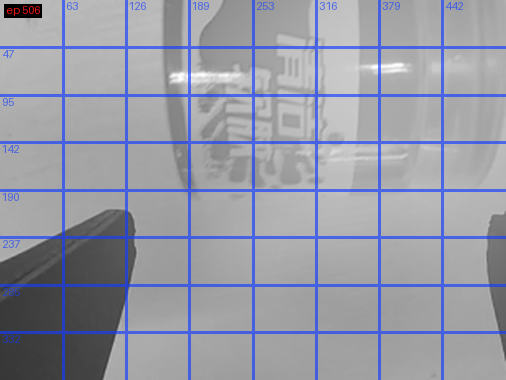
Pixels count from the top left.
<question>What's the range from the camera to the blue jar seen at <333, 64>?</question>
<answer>From the lens, the blue jar seen at <333, 64> is about 12.8 centimetres away.</answer>
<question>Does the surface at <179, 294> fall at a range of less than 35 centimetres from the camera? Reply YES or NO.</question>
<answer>YES</answer>
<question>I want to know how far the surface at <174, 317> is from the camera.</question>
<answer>The camera depth at the surface at <174, 317> is 23.7 centimetres.</answer>
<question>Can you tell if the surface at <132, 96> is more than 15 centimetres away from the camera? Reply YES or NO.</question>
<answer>YES</answer>
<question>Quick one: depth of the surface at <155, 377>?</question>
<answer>Relative to the camera, the surface at <155, 377> sits at a depth of 25.2 centimetres.</answer>
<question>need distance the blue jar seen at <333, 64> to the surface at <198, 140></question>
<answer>The blue jar seen at <333, 64> and the surface at <198, 140> are 3.2 centimetres apart.</answer>
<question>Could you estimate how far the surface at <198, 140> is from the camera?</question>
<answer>Measured from the camera, the surface at <198, 140> is 13.6 centimetres away.</answer>
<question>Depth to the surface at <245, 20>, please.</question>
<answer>From the lens, the surface at <245, 20> is about 12.8 centimetres away.</answer>
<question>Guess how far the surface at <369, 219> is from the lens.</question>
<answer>Measured from the camera, the surface at <369, 219> is 21.5 centimetres away.</answer>
